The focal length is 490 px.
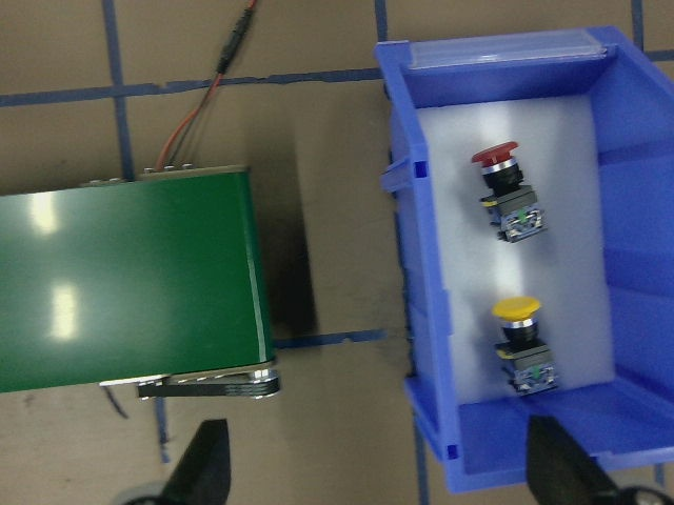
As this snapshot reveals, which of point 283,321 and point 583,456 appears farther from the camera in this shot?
point 283,321

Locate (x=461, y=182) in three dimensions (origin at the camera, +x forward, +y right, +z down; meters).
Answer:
(0.422, 0.105, -0.060)

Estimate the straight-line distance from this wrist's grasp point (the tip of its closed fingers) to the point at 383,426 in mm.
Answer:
328

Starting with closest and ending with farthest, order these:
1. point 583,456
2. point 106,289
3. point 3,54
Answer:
point 583,456 < point 106,289 < point 3,54

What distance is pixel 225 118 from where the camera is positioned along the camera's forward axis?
43.6 centimetres

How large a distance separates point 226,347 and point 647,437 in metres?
0.317

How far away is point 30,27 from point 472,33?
388 mm

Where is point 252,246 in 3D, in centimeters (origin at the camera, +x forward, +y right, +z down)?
(37.9, -6.7, -0.5)

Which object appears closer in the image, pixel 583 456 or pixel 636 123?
pixel 583 456

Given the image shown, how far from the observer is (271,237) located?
1.463 feet

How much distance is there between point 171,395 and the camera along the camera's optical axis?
405 millimetres

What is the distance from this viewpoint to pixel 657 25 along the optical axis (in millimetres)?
452

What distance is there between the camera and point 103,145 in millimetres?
432

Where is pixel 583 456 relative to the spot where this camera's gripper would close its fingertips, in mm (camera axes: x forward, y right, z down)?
(-41, 48, -8)

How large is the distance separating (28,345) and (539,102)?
460 millimetres

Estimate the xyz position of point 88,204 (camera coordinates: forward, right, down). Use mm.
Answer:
(367, -188, -36)

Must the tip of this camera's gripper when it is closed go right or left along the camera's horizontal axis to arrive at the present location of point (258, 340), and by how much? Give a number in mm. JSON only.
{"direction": "left", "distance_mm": 75}

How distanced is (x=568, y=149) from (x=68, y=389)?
49.6 centimetres

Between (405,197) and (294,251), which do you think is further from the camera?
(294,251)

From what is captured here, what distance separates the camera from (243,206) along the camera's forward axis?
37.5 cm

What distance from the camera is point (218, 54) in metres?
0.431

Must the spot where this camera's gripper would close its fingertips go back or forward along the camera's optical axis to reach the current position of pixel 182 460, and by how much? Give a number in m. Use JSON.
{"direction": "back", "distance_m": 0.040}

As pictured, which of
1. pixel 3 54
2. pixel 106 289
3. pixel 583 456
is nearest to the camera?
pixel 583 456

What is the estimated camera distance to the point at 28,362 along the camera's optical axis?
1.232 feet

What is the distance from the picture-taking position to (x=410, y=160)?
0.311 meters

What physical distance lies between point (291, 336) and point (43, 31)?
1.129 ft
